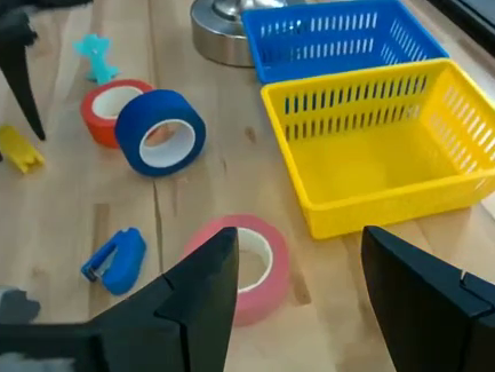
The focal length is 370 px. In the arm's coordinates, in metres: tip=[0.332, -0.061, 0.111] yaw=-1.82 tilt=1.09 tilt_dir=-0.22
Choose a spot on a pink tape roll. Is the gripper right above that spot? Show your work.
Pink tape roll: pixel (261, 295)
Where the gripper would land: (305, 370)
Gap right in the picture ≈ -0.022 m
Gap up in the picture ≈ 0.031 m
Picture right, in the arm's axes = (cos(yaw), sin(yaw)) = (cos(-1.82), sin(-1.82)) = (-0.247, -0.969)
Picture up, in the arm's axes = (-sin(yaw), cos(yaw)) = (0.969, -0.247)
Move = gap right · picture right + gap up · picture up = -0.022 · (-0.247, -0.969) + 0.031 · (0.969, -0.247) = (0.035, 0.014) m
Target = tip + move = (0.332, -0.061) + (0.035, 0.014) = (0.367, -0.047) m
Length of the move = √(0.035² + 0.014²) = 0.038 m
Lined up (within 0.02 m)? 0.038 ≥ 0.02, so no
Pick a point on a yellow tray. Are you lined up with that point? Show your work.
Yellow tray: pixel (401, 145)
Where the gripper would land: (305, 370)
Gap right in the picture ≈ 0.089 m
Gap up in the picture ≈ 0.169 m
Picture right, in the arm's axes = (cos(yaw), sin(yaw)) = (cos(-1.82), sin(-1.82)) = (-0.247, -0.969)
Picture up, in the arm's axes = (-sin(yaw), cos(yaw)) = (0.969, -0.247)
Move = gap right · picture right + gap up · picture up = 0.089 · (-0.247, -0.969) + 0.169 · (0.969, -0.247) = (0.142, -0.128) m
Target = tip + move = (0.332, -0.061) + (0.142, -0.128) = (0.474, -0.189) m
Length of the move = √(0.142² + (-0.128)²) = 0.191 m
Lined up (within 0.02 m)? 0.191 ≥ 0.02, so no
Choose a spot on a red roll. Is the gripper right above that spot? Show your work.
Red roll: pixel (106, 100)
Where the gripper would land: (305, 370)
Gap right in the picture ≈ -0.157 m
Gap up in the picture ≈ 0.207 m
Picture right, in the arm's axes = (cos(yaw), sin(yaw)) = (cos(-1.82), sin(-1.82)) = (-0.247, -0.969)
Picture up, in the arm's axes = (-sin(yaw), cos(yaw)) = (0.969, -0.247)
Move = gap right · picture right + gap up · picture up = -0.157 · (-0.247, -0.969) + 0.207 · (0.969, -0.247) = (0.239, 0.101) m
Target = tip + move = (0.332, -0.061) + (0.239, 0.101) = (0.571, 0.040) m
Length of the move = √(0.239² + 0.101²) = 0.259 m
Lined up (within 0.02 m)? 0.259 ≥ 0.02, so no
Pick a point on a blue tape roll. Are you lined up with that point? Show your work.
Blue tape roll: pixel (159, 107)
Where the gripper would land: (305, 370)
Gap right in the picture ≈ -0.090 m
Gap up in the picture ≈ 0.148 m
Picture right, in the arm's axes = (cos(yaw), sin(yaw)) = (cos(-1.82), sin(-1.82)) = (-0.247, -0.969)
Picture up, in the arm's axes = (-sin(yaw), cos(yaw)) = (0.969, -0.247)
Move = gap right · picture right + gap up · picture up = -0.090 · (-0.247, -0.969) + 0.148 · (0.969, -0.247) = (0.166, 0.051) m
Target = tip + move = (0.332, -0.061) + (0.166, 0.051) = (0.498, -0.010) m
Length of the move = √(0.166² + 0.051²) = 0.174 m
Lined up (within 0.02 m)? 0.174 ≥ 0.02, so no
